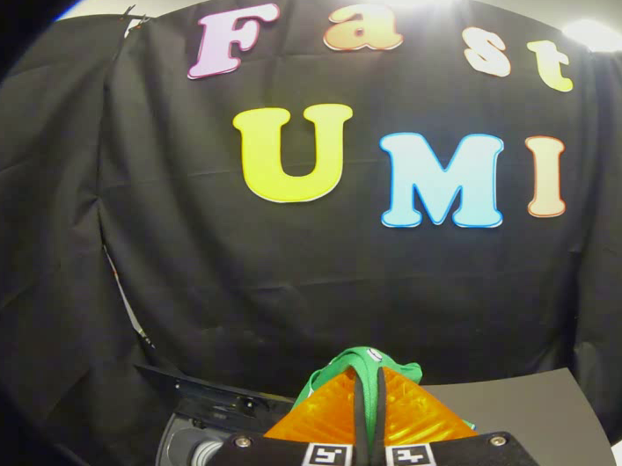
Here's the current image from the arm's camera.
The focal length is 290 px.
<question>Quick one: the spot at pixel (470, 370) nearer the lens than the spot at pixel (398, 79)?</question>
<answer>No</answer>
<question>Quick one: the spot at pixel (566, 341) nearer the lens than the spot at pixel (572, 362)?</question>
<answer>No</answer>
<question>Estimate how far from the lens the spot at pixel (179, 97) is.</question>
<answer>0.708 m</answer>
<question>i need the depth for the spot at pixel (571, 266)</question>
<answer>0.699 m</answer>
